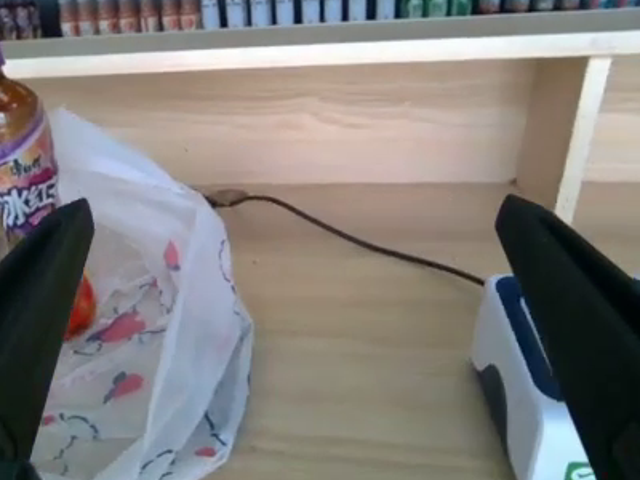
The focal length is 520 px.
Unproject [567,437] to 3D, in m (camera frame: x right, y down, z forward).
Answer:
(0.106, 0.085, 0.238)

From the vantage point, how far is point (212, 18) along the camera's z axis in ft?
5.742

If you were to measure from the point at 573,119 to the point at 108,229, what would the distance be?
40.8 centimetres

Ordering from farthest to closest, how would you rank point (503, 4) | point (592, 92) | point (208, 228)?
point (503, 4)
point (592, 92)
point (208, 228)

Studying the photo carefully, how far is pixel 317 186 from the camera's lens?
564mm

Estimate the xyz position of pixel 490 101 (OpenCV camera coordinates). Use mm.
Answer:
(163, -134, 523)

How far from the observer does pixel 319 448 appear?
0.888ft

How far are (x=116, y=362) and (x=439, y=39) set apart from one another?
35.4 centimetres

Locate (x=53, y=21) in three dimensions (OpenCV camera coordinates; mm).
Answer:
(-961, -791, 1775)

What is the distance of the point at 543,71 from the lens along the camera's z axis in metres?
0.498

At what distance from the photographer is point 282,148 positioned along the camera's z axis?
55.8cm

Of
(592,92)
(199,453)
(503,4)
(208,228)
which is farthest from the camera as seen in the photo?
(503,4)

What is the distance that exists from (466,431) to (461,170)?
332mm

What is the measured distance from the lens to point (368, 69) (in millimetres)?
513

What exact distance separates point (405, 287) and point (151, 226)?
7.91 inches

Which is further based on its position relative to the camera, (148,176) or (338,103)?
(338,103)

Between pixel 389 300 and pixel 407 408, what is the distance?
102 millimetres

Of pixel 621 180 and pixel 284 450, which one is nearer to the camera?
pixel 284 450

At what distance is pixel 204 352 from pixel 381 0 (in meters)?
1.724

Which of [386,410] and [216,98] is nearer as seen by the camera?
[386,410]

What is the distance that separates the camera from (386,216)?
0.500 metres

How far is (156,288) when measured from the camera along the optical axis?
1.309 feet

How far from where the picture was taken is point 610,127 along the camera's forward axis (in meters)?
0.522
